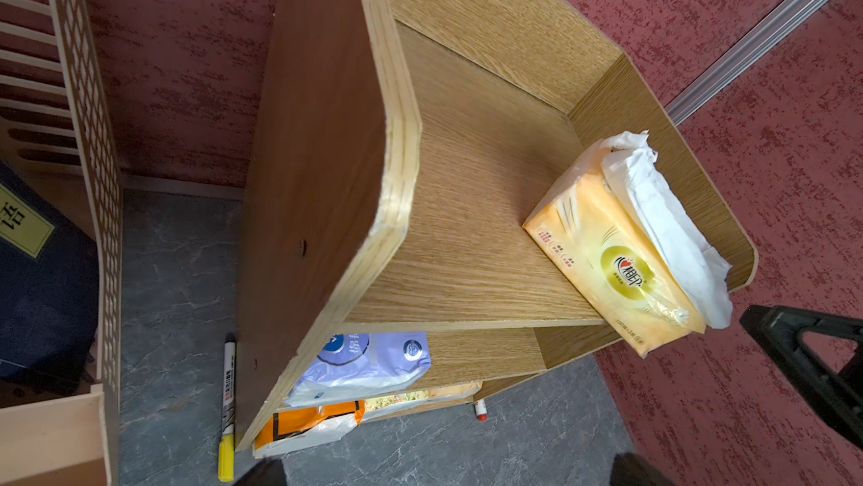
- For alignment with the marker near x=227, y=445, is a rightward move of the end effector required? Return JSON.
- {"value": false}
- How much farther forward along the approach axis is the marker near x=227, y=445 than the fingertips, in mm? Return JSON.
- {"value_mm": 178}
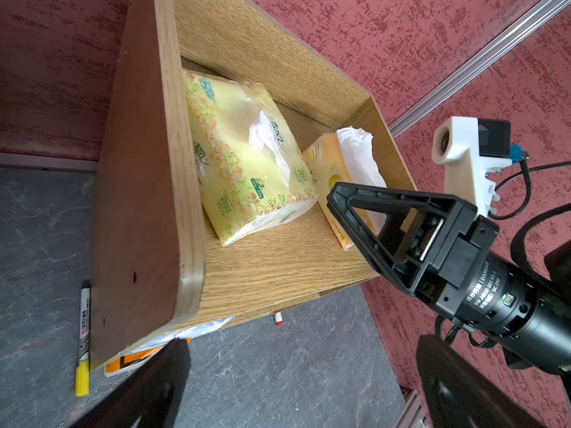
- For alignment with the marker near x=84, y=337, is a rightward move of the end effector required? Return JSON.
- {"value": false}
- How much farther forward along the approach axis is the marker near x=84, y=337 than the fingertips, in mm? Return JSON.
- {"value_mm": 166}
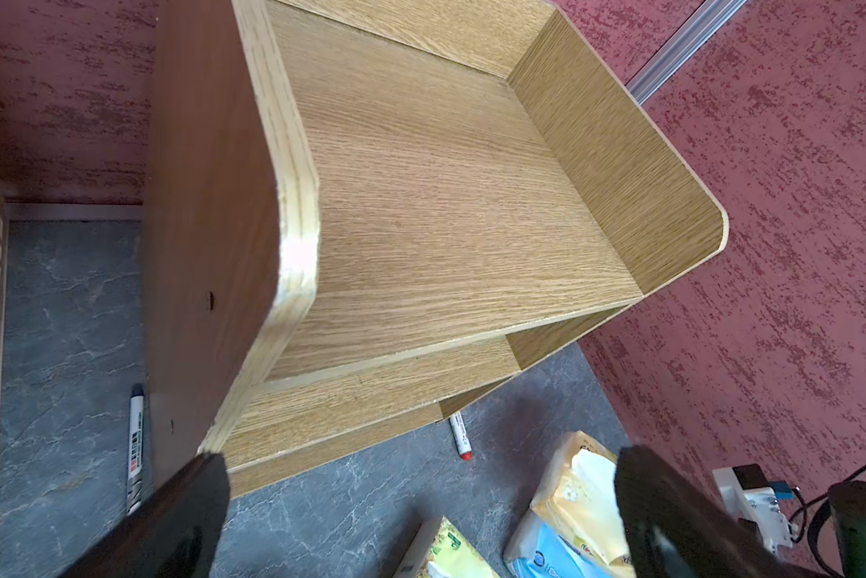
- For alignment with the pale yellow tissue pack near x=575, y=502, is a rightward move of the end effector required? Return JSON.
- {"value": true}
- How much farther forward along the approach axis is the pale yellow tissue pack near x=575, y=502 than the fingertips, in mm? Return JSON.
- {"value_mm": 211}
